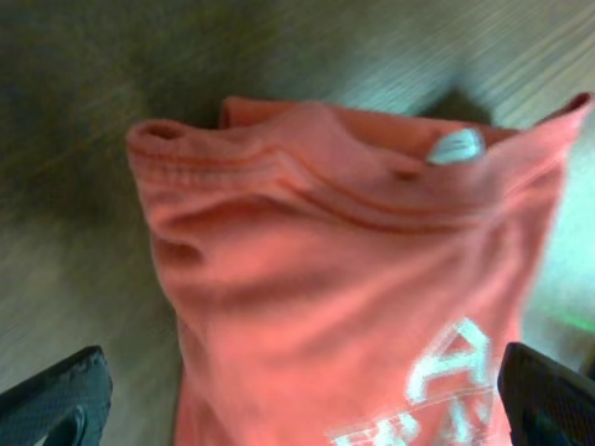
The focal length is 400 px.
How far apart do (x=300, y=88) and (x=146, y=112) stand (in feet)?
0.181

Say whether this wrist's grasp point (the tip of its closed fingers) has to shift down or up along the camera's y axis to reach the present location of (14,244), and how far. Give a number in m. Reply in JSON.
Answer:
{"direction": "up", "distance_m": 0.028}

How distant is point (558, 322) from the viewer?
0.320m

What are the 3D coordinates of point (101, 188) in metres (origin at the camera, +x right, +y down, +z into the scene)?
(-0.056, -0.010, 0.116)

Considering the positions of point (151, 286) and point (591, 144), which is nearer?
point (151, 286)

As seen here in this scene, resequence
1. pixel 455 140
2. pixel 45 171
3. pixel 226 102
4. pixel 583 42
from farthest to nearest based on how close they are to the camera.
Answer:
pixel 583 42 → pixel 455 140 → pixel 226 102 → pixel 45 171

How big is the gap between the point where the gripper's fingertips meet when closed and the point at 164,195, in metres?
0.064

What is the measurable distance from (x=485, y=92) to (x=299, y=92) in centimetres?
11.7

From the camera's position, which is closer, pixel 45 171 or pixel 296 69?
pixel 45 171

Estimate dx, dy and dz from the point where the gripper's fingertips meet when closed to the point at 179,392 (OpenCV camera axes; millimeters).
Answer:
(-43, 26, 46)

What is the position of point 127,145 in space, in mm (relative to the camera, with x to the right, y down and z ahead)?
(-48, -22, 115)

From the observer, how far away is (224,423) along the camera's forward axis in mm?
143

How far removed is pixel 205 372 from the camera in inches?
5.37

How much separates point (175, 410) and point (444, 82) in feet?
0.591

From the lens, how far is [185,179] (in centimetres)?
12.1

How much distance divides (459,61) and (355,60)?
67mm

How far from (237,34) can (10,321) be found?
0.350ft

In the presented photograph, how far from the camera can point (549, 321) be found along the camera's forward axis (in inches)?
12.20

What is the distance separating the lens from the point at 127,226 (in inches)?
4.79

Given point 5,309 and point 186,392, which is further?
point 186,392

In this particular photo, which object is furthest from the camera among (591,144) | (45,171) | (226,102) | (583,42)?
(591,144)

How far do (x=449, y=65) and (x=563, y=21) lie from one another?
4.40 inches

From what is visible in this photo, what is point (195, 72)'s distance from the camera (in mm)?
124

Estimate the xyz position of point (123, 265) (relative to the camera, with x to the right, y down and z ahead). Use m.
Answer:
(-0.053, 0.013, 0.123)

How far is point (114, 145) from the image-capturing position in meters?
0.116

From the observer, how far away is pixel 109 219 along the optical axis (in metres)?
0.119

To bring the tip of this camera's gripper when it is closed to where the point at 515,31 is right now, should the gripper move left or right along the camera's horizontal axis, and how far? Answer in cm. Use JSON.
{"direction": "right", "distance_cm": 11.5}
